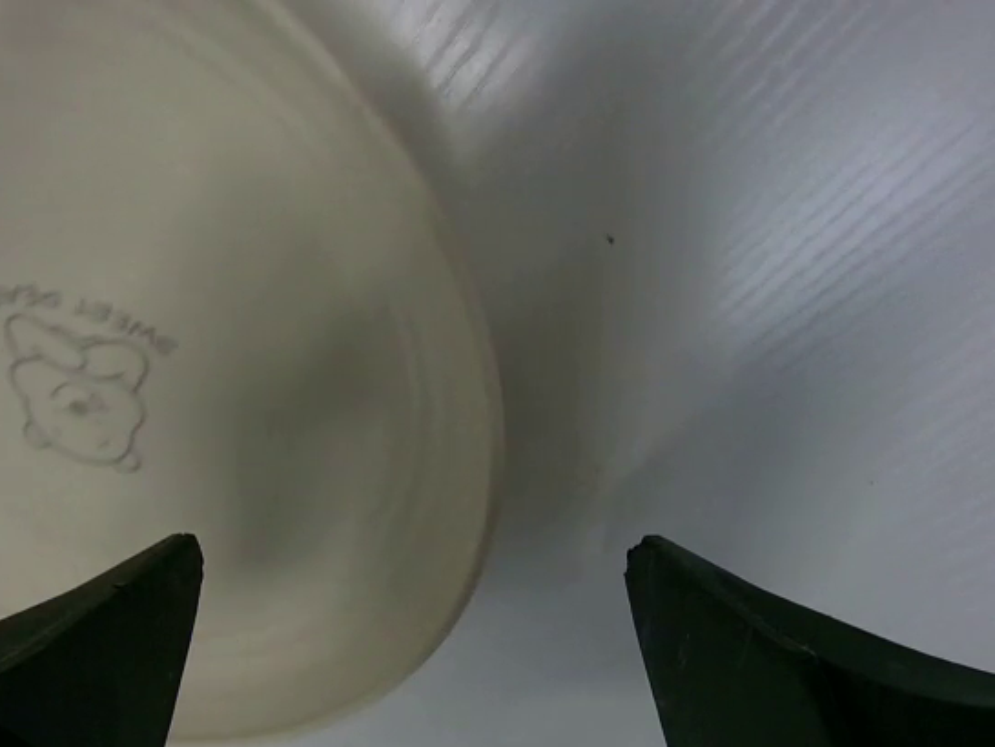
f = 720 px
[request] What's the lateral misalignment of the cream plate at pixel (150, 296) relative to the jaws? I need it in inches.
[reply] Approximately 2.1 in left.
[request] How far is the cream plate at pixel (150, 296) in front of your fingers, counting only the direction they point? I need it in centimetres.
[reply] Roughly 4.1 cm ahead of the tips.
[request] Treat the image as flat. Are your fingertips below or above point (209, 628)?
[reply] In the image, the fingertips are above point (209, 628).
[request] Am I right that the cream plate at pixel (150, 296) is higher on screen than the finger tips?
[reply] Yes.
